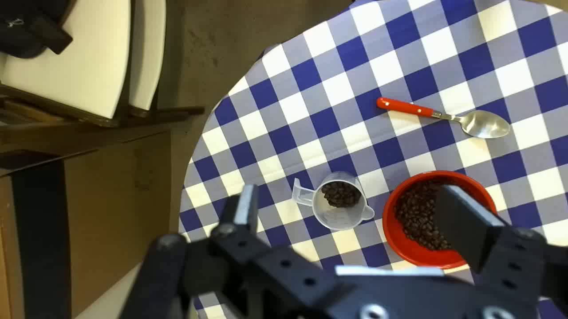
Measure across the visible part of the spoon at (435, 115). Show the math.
Actual size ≈ 20.5 cm
Opposite edges: (376, 105), (511, 129)
Apparent size = √((511 - 376)² + (129 - 105)²) = 137 px
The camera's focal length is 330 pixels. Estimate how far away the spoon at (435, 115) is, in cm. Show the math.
Distance from the camera = focal length · actual size / apparent size = 330 · 20.5 / 137 = 49.4 cm
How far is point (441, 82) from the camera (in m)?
0.513
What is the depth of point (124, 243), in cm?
124.6
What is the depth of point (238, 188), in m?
0.629
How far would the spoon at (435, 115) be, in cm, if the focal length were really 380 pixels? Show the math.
Distance from the camera = focal length · actual size / apparent size = 380 · 20.5 / 137 = 56.9 cm
